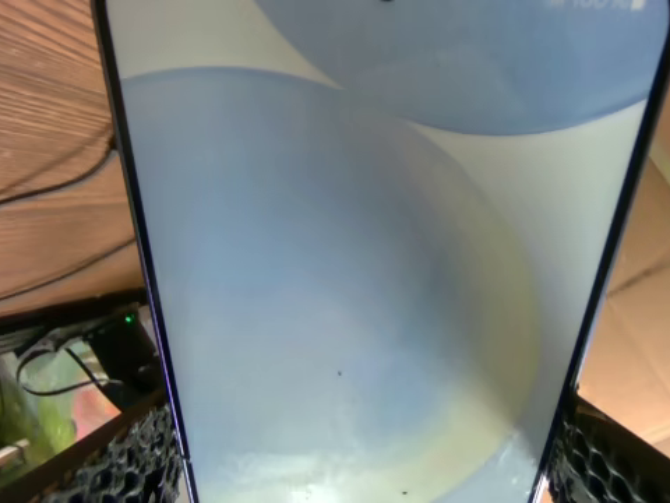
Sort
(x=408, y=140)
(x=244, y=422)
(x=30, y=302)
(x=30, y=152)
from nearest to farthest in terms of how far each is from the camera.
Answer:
(x=408, y=140), (x=244, y=422), (x=30, y=152), (x=30, y=302)

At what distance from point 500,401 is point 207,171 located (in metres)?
0.063

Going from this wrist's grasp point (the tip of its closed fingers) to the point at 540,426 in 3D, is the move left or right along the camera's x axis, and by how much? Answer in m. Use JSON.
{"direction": "right", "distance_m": 0.031}

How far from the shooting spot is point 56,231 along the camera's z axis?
0.369m

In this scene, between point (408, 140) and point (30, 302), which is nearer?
point (408, 140)

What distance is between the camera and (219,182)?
0.070 m

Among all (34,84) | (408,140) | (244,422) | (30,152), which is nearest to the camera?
(408,140)

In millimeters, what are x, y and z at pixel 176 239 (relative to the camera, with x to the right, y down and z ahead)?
(-25, -2, 74)

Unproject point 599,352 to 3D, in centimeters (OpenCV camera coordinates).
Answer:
(53.8, 20.6, 87.3)

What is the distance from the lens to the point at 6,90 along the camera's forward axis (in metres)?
0.227

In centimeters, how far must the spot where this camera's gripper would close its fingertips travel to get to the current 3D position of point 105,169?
30.3

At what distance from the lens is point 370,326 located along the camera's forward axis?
0.077 m

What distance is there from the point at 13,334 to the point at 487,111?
1.766ft

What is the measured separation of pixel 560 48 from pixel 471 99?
0.013 meters

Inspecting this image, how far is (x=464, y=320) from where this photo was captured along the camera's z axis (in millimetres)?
74

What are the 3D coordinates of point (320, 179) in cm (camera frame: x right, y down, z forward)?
(-0.2, -1.1, 6.8)

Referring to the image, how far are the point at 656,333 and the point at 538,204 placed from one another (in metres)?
0.991

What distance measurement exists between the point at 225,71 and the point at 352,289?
0.037 meters

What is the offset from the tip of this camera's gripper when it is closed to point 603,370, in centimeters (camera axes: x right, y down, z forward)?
(54.0, 20.9, 77.9)

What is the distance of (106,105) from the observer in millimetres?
273

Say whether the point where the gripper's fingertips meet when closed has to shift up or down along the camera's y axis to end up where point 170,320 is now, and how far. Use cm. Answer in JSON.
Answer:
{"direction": "up", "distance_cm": 2.2}

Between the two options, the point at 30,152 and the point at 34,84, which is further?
the point at 30,152

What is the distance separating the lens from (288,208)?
70mm

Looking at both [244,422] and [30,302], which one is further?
[30,302]

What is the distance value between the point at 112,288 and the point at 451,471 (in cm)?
55.6

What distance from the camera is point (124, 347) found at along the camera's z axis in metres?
0.555

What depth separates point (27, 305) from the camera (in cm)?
46.9
